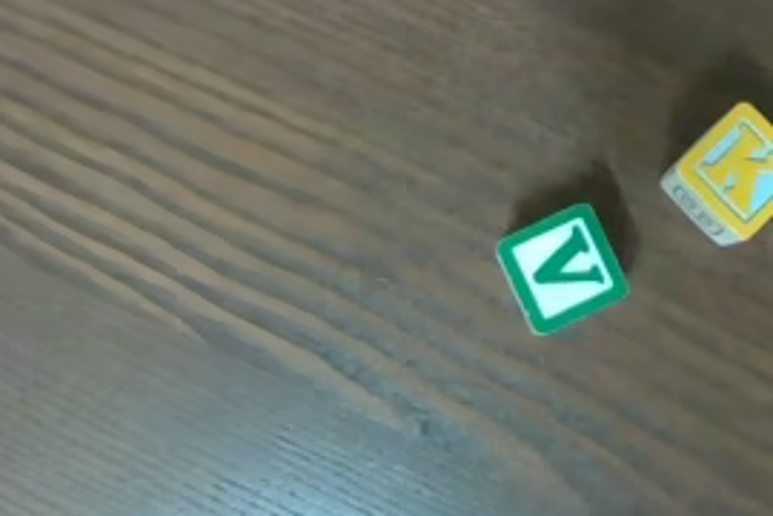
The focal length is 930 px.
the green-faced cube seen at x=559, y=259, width 30 millimeters.
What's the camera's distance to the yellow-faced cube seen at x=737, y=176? 271 millimeters.
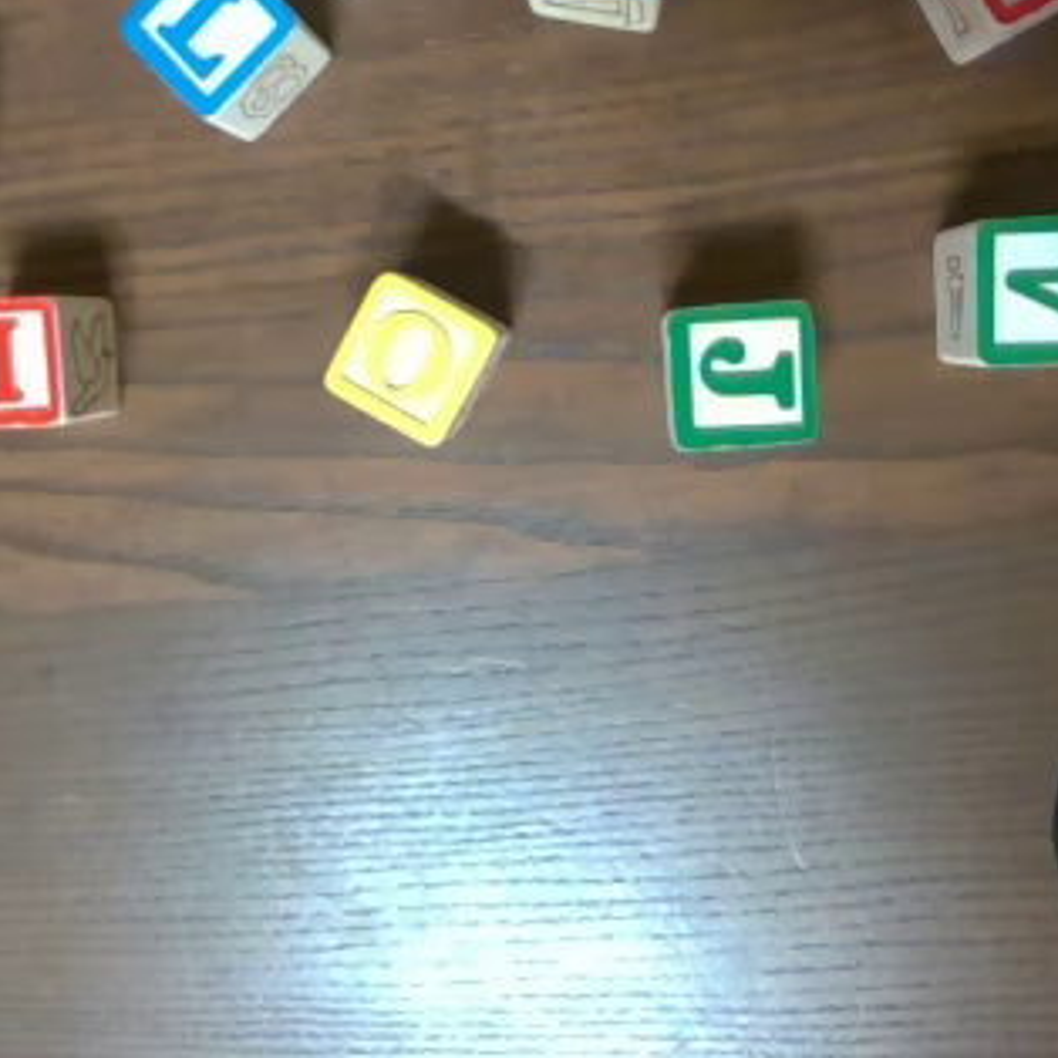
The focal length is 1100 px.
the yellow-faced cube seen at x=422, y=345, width 31 millimeters.
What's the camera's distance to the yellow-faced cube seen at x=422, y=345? 237 millimeters.
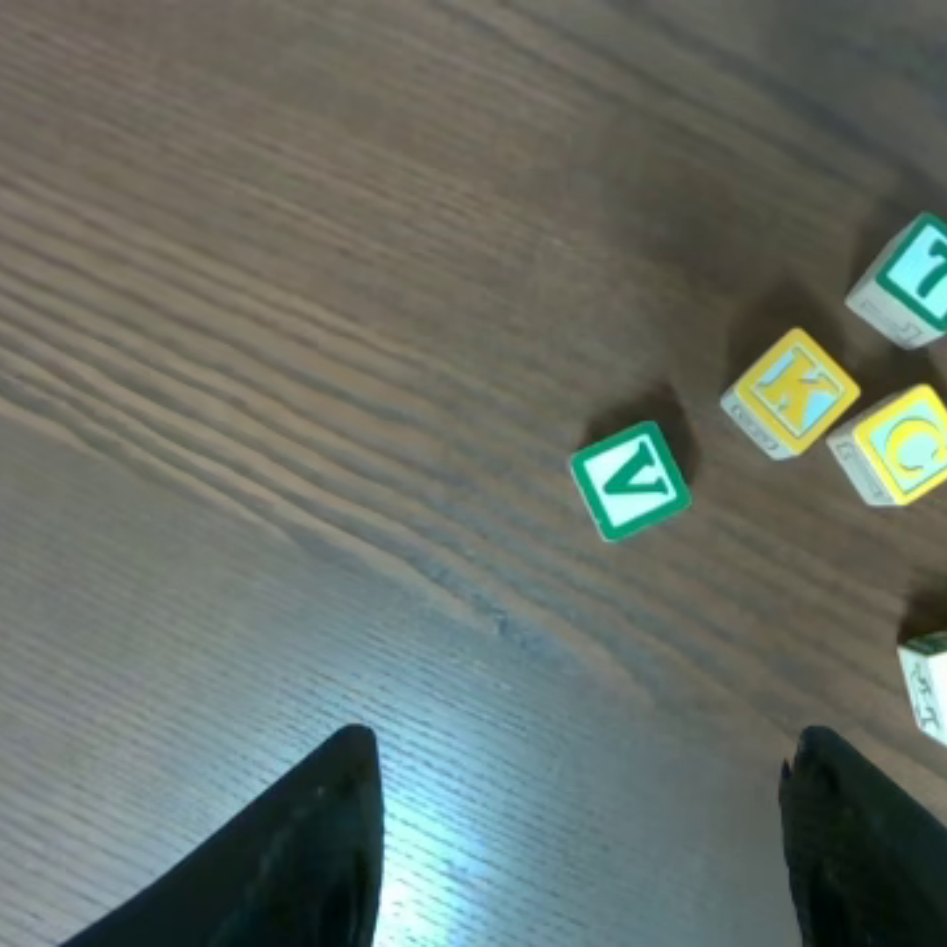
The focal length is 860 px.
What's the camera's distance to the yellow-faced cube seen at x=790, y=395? 271 millimeters.
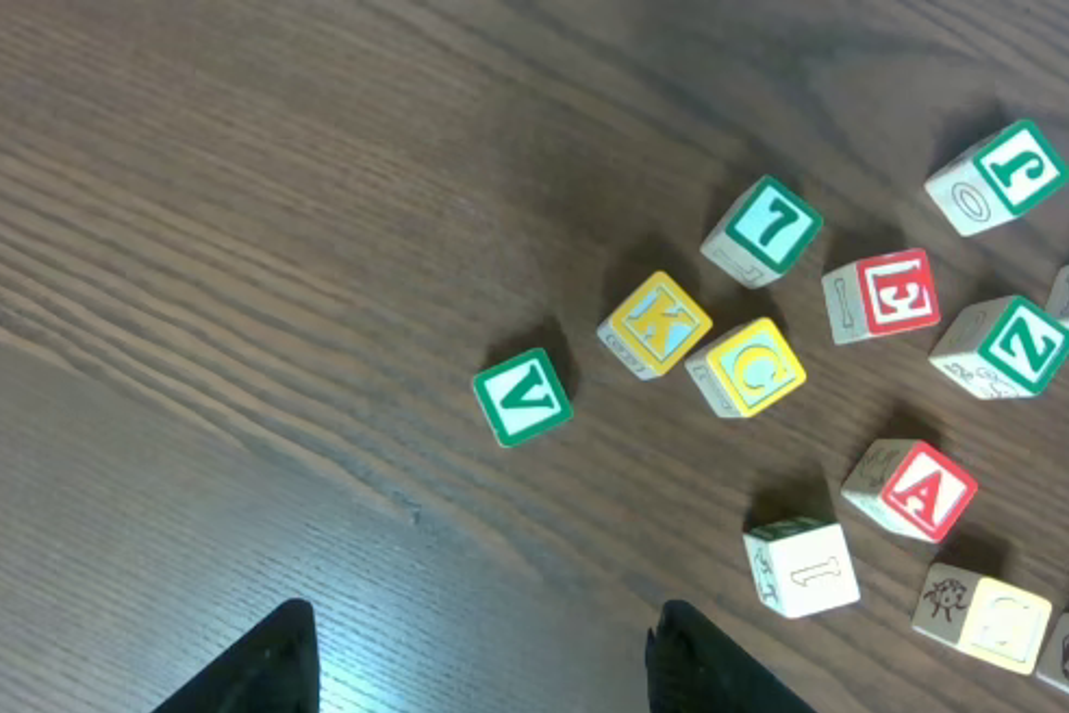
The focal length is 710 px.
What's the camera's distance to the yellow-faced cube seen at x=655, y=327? 271 millimeters.
